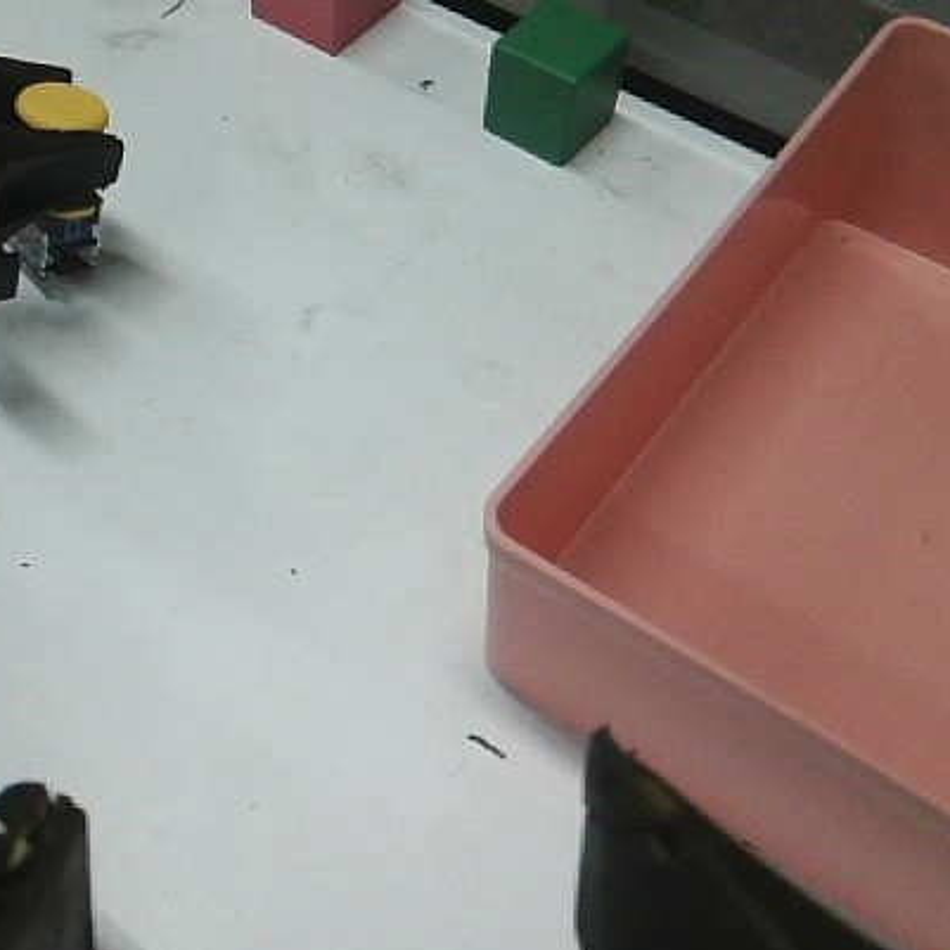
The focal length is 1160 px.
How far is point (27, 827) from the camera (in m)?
0.099
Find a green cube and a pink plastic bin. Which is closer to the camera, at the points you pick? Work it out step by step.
Green cube: at (560, 65), depth ≈ 54.2 cm
Pink plastic bin: at (780, 546), depth ≈ 45.7 cm
Comparison: 45.7 < 54.2
Answer: pink plastic bin
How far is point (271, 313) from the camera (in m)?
0.533
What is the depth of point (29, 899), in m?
0.096
